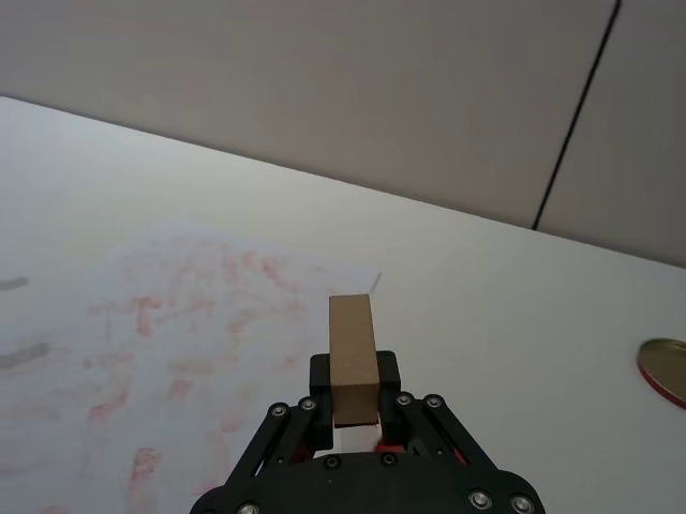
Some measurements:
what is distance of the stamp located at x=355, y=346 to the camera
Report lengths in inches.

Approximately 6 inches.

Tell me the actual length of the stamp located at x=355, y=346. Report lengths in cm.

Approximately 5 centimetres.

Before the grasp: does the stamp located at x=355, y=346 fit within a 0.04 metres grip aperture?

Yes.

